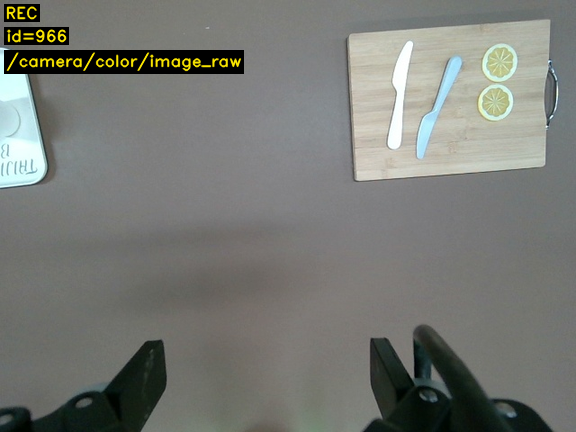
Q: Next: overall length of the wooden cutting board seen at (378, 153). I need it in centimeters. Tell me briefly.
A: The length of the wooden cutting board seen at (378, 153) is about 35.5 cm.
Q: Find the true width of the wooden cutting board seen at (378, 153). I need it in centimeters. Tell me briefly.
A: The real width of the wooden cutting board seen at (378, 153) is roughly 24.0 cm.
